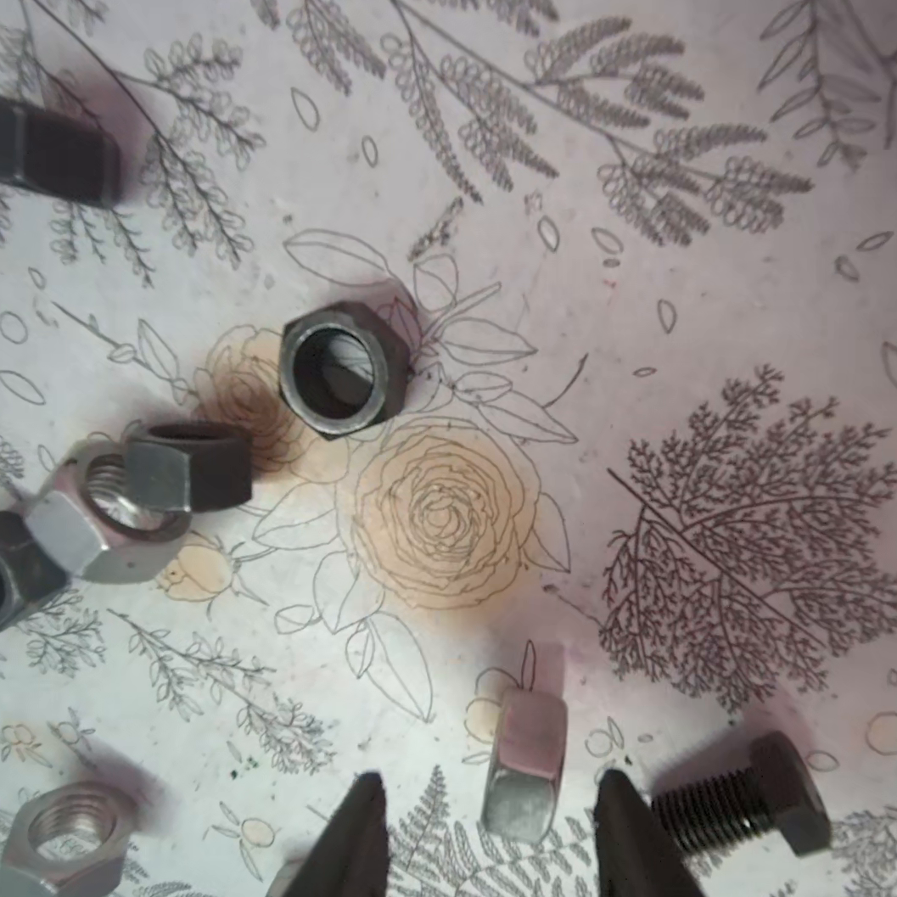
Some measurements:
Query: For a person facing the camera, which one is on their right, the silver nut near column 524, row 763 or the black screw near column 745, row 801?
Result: The silver nut
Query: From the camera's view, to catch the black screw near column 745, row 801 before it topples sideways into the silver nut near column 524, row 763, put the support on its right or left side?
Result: Left
